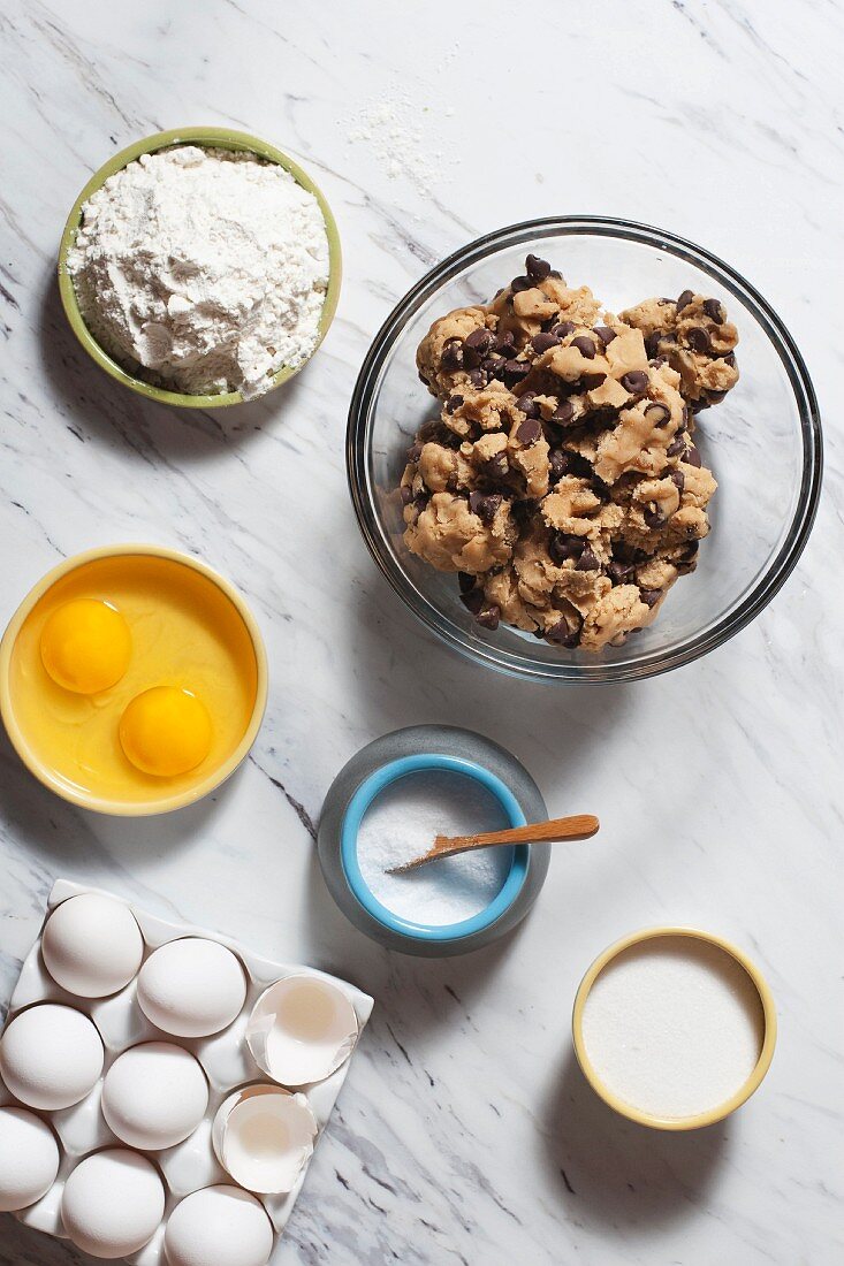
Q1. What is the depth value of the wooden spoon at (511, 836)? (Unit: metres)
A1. approximately 0.704 m

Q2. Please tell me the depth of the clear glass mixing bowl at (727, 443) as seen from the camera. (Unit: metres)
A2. approximately 0.712 m

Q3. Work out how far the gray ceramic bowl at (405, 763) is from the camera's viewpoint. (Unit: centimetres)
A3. approximately 71.4 cm

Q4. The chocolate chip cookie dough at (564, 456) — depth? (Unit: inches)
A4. approximately 25.1 in

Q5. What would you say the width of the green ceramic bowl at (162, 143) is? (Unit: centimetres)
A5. approximately 12.5 cm

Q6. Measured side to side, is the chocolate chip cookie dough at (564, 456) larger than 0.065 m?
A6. yes

